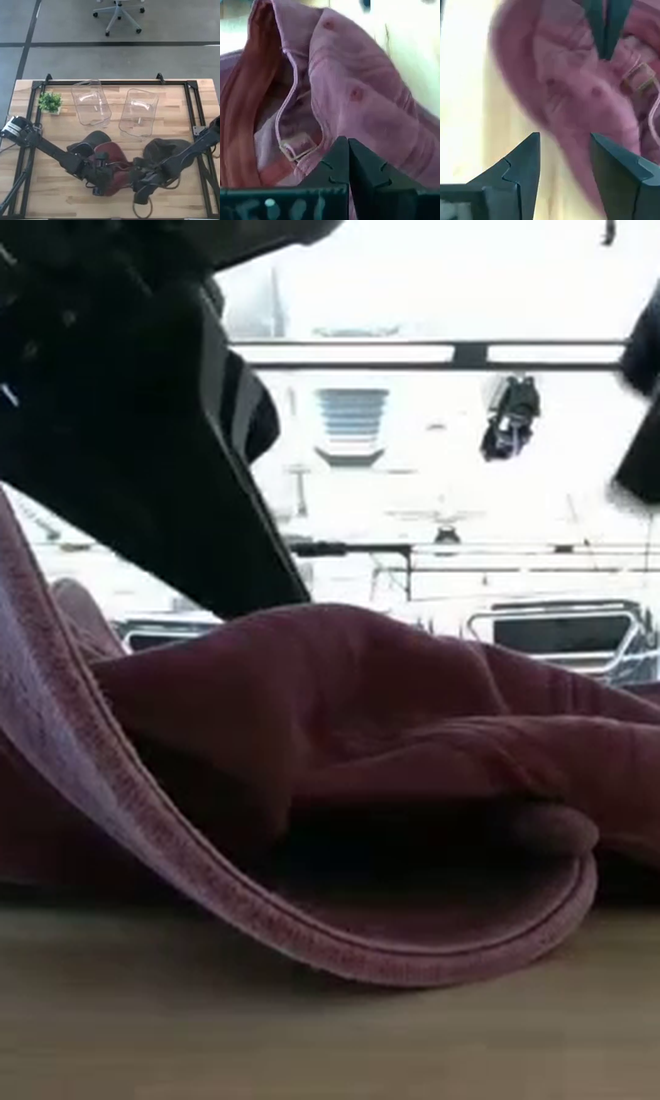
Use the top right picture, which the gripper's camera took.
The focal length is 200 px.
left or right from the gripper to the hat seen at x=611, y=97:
right
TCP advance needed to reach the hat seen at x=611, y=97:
4.2 cm
